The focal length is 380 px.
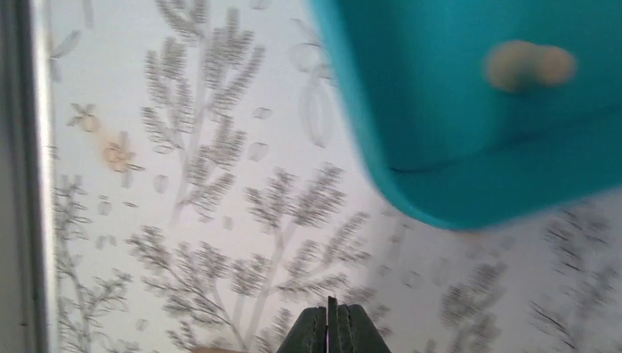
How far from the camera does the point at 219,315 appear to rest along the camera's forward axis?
151 mm

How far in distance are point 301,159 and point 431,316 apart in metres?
0.08

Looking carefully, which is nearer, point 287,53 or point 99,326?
point 287,53

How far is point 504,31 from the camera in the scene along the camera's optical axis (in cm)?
11.9

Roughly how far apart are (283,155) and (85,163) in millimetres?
70

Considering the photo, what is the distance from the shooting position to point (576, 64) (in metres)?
0.12

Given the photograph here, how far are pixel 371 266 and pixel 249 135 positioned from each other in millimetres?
66

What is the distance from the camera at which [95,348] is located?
0.519ft

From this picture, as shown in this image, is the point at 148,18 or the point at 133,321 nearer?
the point at 148,18

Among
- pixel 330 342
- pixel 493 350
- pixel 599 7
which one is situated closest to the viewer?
pixel 330 342

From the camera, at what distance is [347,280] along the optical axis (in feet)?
0.47

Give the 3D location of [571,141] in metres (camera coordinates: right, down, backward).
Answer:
(0.088, -0.012, -0.124)

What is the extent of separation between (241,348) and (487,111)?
0.427 ft

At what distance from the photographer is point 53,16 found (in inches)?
4.97

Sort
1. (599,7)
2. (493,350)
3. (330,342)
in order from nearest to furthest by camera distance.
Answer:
(330,342), (599,7), (493,350)

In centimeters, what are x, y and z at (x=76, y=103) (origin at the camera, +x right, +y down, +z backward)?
(-7.9, -2.4, -13.3)

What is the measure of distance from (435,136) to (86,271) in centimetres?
13.9

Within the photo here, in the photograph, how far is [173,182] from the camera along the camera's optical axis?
138 mm

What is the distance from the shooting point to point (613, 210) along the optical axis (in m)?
0.13

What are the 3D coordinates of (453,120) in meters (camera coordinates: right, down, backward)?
(0.048, -0.019, -0.126)

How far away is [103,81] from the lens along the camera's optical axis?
130 millimetres

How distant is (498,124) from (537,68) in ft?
0.07
